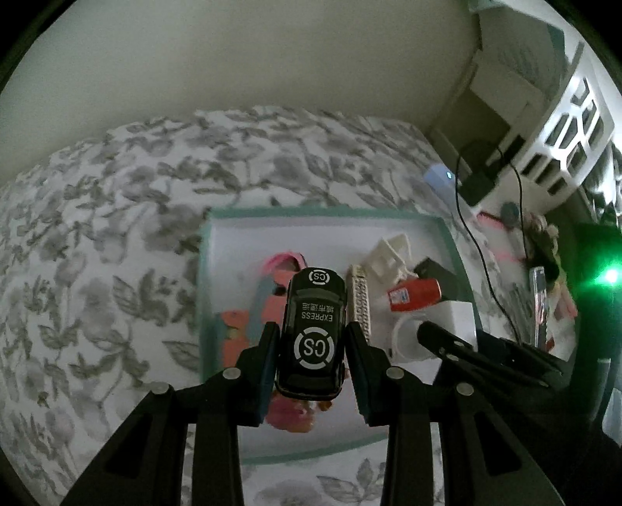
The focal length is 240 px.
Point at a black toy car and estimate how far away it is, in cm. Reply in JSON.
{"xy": [311, 369], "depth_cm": 9.7}
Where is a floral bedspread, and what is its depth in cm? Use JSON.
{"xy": [119, 253], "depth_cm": 21.2}
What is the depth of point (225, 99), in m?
0.374
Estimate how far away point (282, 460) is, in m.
0.141
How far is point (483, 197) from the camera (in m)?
0.294
